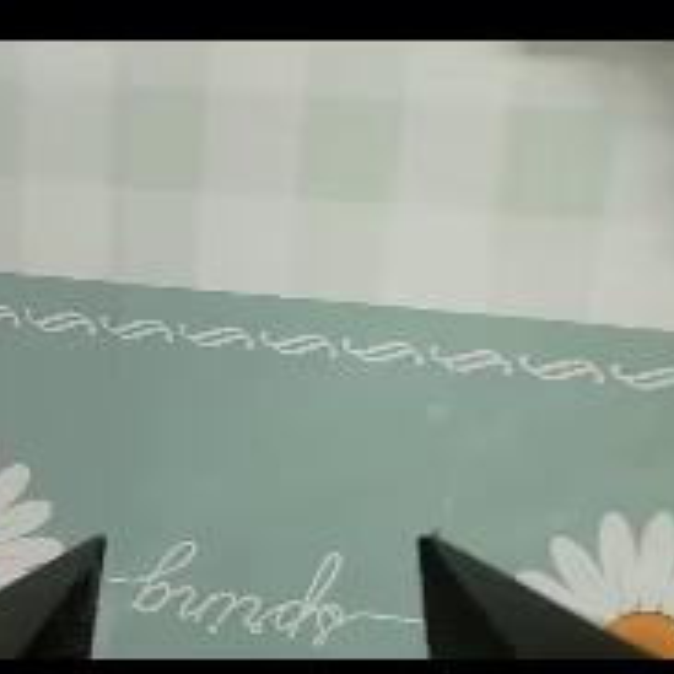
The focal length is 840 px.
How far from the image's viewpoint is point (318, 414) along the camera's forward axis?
358mm

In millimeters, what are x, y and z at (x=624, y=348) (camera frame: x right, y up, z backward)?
(112, -5, -346)

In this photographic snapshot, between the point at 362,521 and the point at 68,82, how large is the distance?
0.22 meters

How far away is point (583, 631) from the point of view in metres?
0.14

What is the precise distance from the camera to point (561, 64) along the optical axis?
33.5 centimetres

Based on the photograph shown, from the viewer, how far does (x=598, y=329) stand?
34.5 cm

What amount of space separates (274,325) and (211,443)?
59mm

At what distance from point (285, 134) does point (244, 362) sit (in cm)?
9.4

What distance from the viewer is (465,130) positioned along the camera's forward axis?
0.34 meters

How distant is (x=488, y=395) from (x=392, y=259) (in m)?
0.07

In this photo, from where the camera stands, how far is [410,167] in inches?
13.44

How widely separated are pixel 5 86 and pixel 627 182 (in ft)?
0.82

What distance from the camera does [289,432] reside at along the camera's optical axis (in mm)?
360

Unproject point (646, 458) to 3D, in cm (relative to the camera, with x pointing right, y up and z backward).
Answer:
(12.3, -4.9, -35.0)

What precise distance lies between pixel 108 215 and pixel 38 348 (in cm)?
6.7

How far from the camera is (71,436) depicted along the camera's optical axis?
0.37 meters

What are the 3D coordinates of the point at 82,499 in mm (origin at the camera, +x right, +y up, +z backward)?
(-115, -73, -371)

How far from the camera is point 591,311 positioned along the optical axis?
34.4 centimetres
